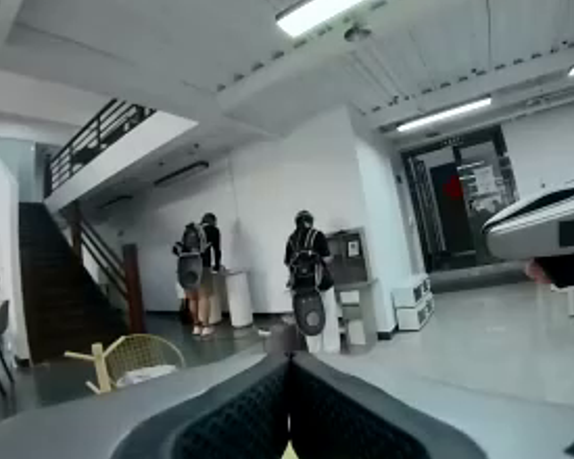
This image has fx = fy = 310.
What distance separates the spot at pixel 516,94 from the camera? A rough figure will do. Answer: Approximately 361cm.
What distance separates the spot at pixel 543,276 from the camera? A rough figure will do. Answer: Approximately 24cm.
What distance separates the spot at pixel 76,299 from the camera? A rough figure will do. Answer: Approximately 387cm.
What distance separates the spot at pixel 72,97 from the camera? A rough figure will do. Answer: Approximately 546cm.
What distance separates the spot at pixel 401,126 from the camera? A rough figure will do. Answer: Approximately 360cm.
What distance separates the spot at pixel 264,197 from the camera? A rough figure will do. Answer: Approximately 417cm.
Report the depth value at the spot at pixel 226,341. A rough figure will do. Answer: Approximately 342cm.
